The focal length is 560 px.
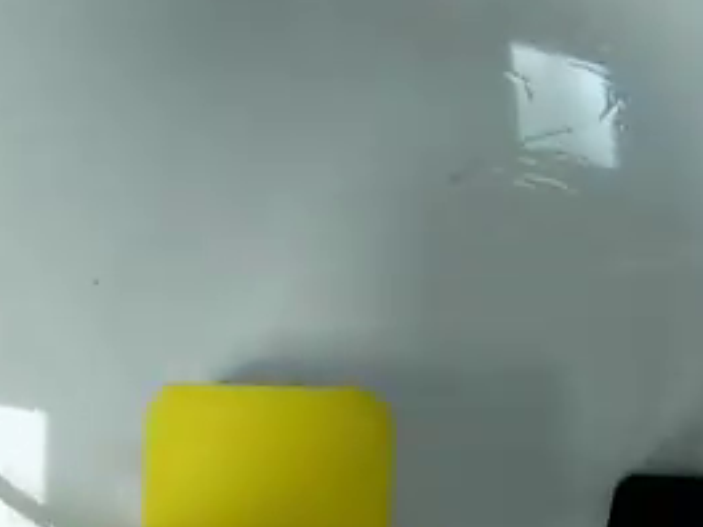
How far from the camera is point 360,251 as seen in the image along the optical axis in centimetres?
16.7

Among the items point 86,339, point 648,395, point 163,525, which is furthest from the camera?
point 648,395

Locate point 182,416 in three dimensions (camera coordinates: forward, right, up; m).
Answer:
(0.103, -0.033, -0.030)

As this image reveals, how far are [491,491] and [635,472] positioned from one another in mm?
63

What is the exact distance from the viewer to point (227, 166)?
6.41 inches

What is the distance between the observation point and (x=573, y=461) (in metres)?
0.17

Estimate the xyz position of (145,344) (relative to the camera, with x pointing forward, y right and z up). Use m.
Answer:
(0.146, -0.057, -0.022)

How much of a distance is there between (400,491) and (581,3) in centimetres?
21.5

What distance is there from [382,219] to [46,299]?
4.01 inches

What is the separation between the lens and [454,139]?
0.18m

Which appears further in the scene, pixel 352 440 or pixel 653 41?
pixel 653 41

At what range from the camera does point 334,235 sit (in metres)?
0.17

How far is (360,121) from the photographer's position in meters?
0.18

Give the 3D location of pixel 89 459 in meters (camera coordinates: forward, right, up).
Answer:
(0.135, -0.071, -0.053)

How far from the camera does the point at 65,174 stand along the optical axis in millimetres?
150

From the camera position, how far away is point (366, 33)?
0.609 ft

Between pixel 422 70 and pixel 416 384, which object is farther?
pixel 422 70

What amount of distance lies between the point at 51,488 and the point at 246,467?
0.07 meters

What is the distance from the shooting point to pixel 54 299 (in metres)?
0.14

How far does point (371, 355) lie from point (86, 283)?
84 mm

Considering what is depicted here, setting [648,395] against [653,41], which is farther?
[653,41]

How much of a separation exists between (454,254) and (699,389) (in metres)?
0.12

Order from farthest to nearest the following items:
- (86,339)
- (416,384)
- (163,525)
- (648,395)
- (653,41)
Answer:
(653,41) → (648,395) → (416,384) → (86,339) → (163,525)
